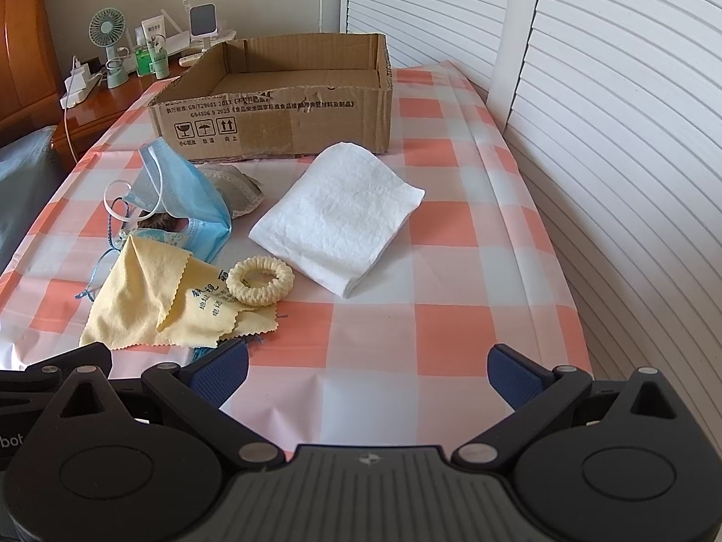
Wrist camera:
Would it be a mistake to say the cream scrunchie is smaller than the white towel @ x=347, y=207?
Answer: no
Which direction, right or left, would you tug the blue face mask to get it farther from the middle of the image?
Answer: left
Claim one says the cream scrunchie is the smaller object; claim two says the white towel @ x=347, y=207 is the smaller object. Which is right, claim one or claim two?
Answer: claim one
